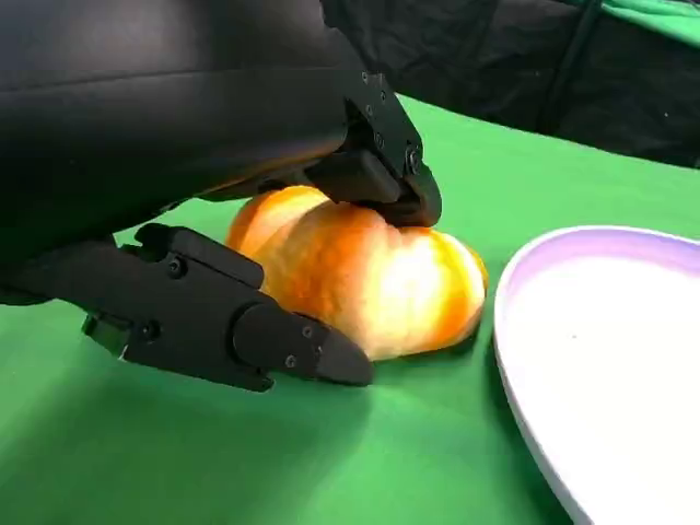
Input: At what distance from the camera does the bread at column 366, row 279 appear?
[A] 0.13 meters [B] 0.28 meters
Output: [A] 0.13 meters
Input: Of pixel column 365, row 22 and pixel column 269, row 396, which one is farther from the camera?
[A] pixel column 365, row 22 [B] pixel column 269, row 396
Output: [A] pixel column 365, row 22
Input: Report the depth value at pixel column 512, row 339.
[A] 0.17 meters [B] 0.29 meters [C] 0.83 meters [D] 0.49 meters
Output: [A] 0.17 meters
